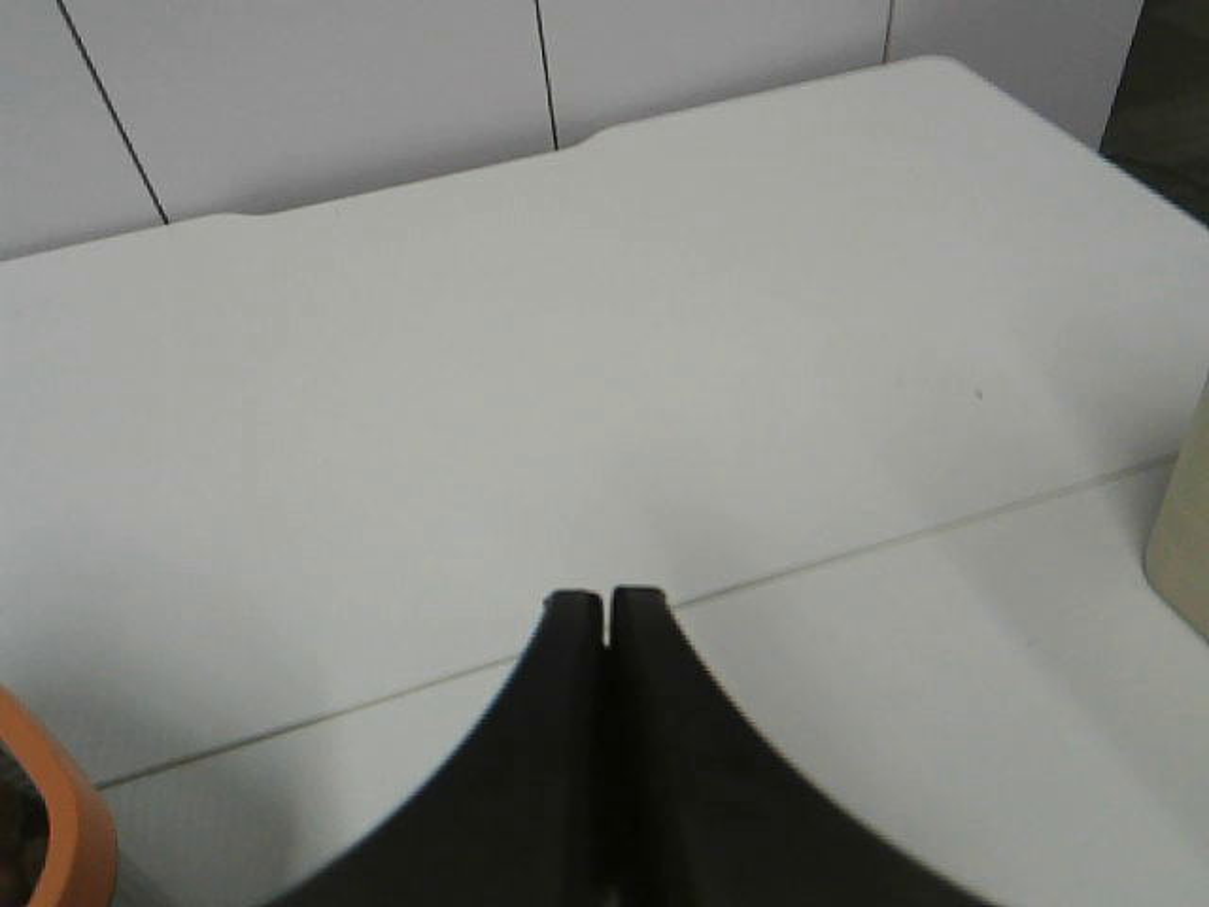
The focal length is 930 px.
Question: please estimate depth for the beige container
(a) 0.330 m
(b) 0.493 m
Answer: b

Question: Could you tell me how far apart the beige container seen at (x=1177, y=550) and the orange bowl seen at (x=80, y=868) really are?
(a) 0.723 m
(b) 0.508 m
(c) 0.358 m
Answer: b

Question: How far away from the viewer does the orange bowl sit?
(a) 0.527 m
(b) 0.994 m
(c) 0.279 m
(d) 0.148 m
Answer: c

